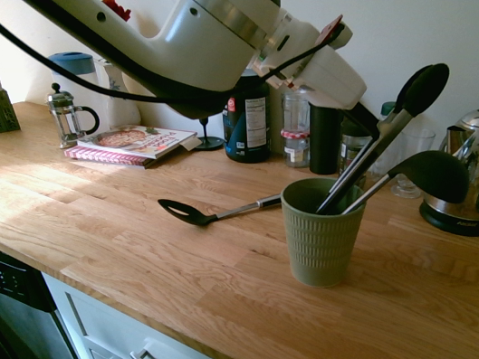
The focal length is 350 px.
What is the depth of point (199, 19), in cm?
34.7
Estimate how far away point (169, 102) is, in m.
0.381
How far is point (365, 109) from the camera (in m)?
0.507
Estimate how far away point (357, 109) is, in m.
0.503
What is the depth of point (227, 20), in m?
0.348
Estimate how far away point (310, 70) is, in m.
0.410
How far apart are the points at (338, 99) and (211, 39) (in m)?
0.155
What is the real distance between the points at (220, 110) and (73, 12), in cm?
16.5
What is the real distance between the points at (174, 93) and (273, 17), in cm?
13.1
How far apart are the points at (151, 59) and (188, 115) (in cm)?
6.8
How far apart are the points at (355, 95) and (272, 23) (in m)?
0.123
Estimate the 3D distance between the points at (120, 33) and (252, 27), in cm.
12.6
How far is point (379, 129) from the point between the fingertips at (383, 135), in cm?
1.7
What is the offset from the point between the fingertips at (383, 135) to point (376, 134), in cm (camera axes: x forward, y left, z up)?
-1.1, 1.4, -0.1
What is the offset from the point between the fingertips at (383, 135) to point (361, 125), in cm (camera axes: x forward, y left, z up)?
-2.4, 3.8, 0.9
